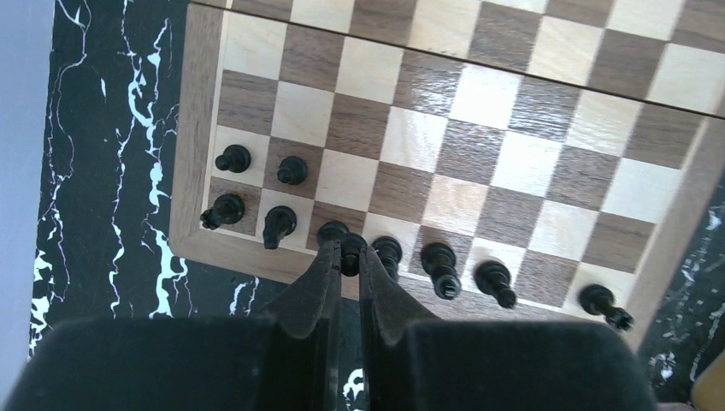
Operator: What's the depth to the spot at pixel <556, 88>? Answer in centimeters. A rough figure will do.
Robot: Roughly 18 centimeters.
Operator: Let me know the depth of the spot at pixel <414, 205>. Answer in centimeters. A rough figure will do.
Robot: About 21 centimeters.
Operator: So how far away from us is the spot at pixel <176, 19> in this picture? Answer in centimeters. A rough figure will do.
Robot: The depth is 22 centimeters.
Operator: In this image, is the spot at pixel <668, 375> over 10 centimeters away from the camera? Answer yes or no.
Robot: Yes
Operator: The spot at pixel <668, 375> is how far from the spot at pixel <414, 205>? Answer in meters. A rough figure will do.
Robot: Best guess: 0.21 meters.
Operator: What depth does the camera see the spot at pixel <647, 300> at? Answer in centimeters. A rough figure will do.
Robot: Looks like 21 centimeters.
